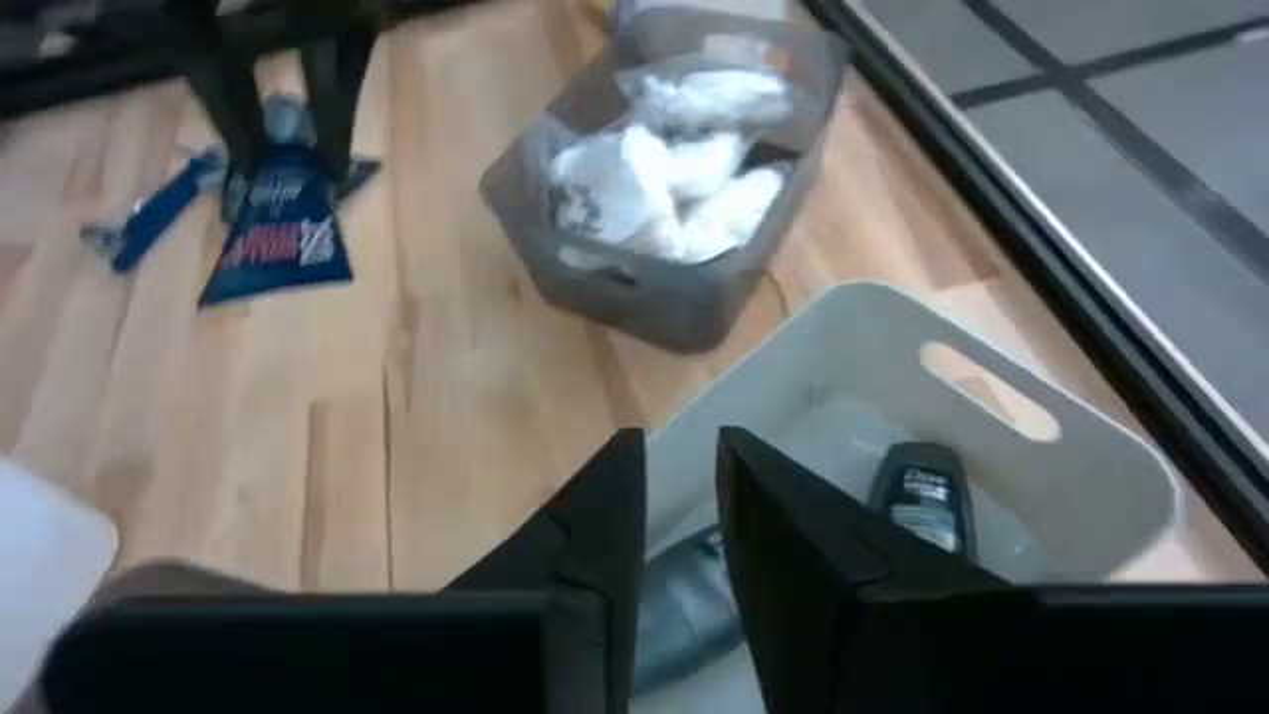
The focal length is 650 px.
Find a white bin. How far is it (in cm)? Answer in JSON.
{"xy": [835, 393], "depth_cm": 31.5}
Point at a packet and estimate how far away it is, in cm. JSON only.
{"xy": [284, 250], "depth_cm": 22.7}
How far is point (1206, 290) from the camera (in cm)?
131.2
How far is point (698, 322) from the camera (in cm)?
33.0
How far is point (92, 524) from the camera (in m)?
0.316
